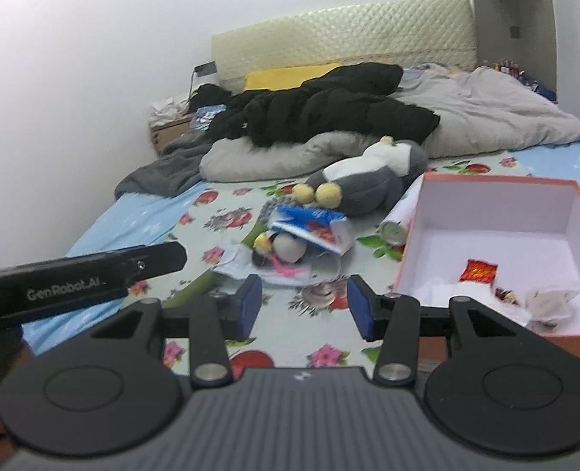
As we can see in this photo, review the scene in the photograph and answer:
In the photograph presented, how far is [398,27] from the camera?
1593 mm

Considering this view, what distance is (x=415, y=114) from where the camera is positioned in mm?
712

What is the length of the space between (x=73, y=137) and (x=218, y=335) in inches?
69.48

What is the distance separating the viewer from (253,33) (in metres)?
1.786

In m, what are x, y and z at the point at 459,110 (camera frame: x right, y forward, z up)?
(0.517, 0.799, 0.371)

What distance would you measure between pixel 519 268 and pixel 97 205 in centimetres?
184.4

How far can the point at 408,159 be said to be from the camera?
2.095 feet

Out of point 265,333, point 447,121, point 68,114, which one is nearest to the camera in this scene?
point 265,333

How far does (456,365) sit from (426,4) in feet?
7.266

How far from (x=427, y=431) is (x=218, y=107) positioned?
2063 mm

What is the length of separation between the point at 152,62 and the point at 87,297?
221.7cm

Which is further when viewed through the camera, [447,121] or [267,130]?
[267,130]

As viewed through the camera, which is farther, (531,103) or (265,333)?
(531,103)

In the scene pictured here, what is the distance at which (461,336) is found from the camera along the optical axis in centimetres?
6.6

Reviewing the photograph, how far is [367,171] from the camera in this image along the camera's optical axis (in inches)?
23.71

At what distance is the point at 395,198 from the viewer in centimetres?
62.2

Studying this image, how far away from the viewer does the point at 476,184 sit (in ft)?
1.559

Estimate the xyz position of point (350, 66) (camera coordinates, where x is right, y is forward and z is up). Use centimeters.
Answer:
(22.5, 104.2, 63.1)

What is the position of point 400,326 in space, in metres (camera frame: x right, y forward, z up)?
(0.029, 0.076, -0.024)

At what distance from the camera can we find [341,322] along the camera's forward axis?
0.451 m

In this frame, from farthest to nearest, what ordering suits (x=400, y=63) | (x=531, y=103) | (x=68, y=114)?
(x=400, y=63) → (x=68, y=114) → (x=531, y=103)

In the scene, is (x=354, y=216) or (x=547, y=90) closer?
(x=354, y=216)

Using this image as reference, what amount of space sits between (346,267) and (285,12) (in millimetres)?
1950
